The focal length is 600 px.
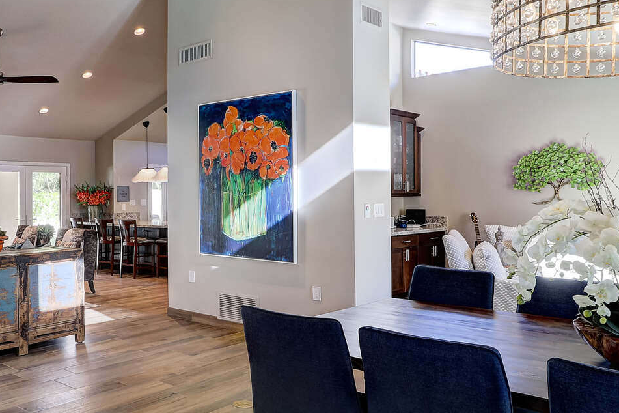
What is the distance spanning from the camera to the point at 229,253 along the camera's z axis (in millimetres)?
5767

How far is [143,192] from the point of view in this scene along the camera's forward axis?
37.8 feet

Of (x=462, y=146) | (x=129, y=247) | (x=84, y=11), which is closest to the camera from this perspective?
(x=84, y=11)

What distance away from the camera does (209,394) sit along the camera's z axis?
13.1ft

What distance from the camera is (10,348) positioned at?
4.73 meters

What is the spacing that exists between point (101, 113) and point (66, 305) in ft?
18.2

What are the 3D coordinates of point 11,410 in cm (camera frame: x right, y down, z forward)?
(-185, 128, 346)

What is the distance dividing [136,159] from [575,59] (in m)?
9.32

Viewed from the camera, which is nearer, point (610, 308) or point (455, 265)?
point (610, 308)

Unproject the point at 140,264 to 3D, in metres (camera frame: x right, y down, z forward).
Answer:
(-3.10, 1.06, 10.62)

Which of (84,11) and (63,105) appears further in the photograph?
(63,105)

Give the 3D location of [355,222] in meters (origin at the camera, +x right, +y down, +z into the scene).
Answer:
(0.33, 0.13, 5.08)

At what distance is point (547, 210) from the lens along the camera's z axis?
233cm

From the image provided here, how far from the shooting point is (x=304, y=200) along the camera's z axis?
17.5ft

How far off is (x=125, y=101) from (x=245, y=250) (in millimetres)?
5146

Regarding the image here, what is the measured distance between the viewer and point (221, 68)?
19.2 feet

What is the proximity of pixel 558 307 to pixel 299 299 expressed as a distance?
247 centimetres

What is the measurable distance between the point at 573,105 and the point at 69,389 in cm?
637

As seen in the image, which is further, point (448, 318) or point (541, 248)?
point (448, 318)

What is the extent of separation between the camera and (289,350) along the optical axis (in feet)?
7.44

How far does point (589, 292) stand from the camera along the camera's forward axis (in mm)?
2141

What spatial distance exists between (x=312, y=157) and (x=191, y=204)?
151cm

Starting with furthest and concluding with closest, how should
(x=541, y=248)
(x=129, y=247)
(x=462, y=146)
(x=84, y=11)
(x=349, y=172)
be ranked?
(x=129, y=247) → (x=462, y=146) → (x=84, y=11) → (x=349, y=172) → (x=541, y=248)
